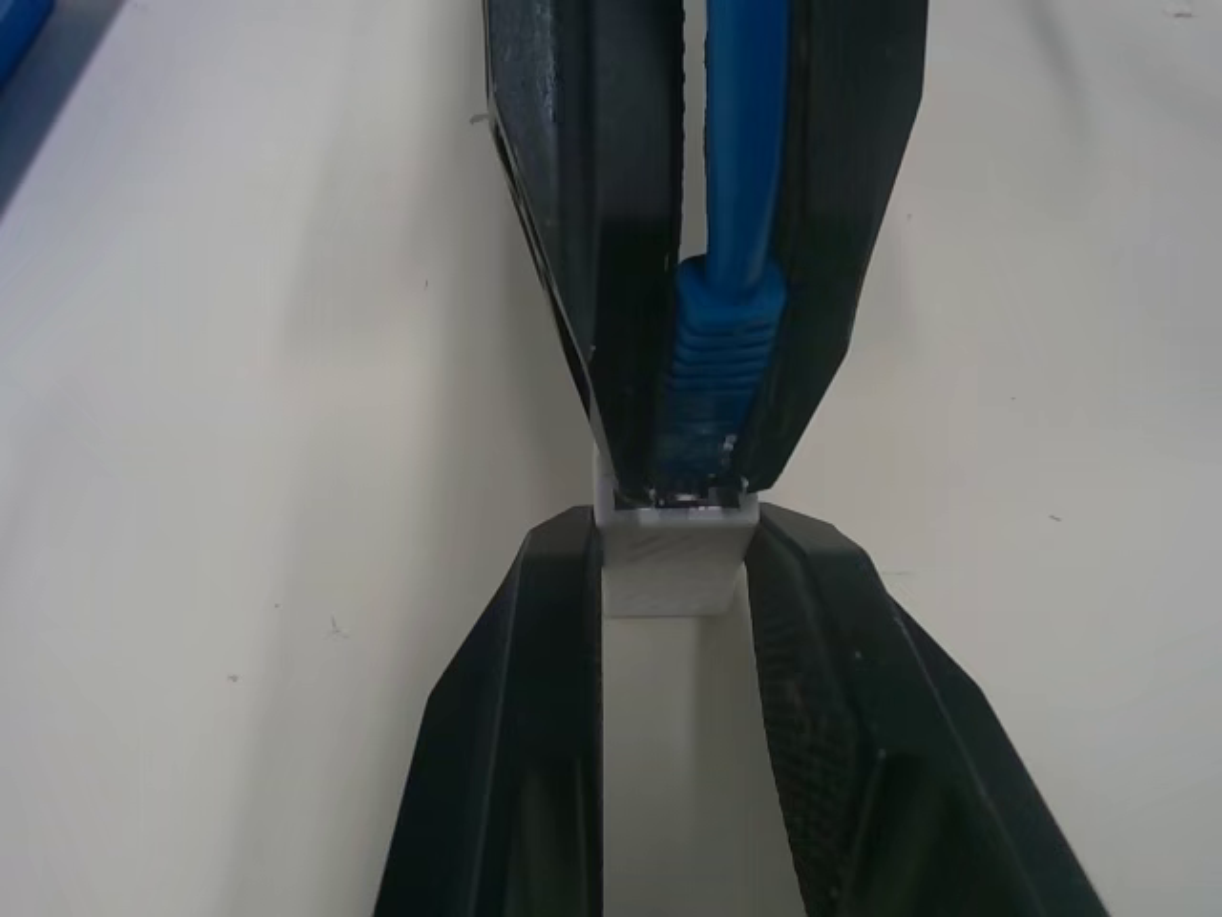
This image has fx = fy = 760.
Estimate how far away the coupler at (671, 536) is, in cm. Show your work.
Physical span ≈ 1.8 cm
Edges: (602, 536), (751, 536)
Apparent span = 751 − 602 = 149 px
Depth = focal length × physical span / apparent span = 760 × 1.8 / 149 = 9.2 cm
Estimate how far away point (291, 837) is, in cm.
10.1
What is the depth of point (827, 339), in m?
0.069
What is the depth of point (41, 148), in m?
0.169
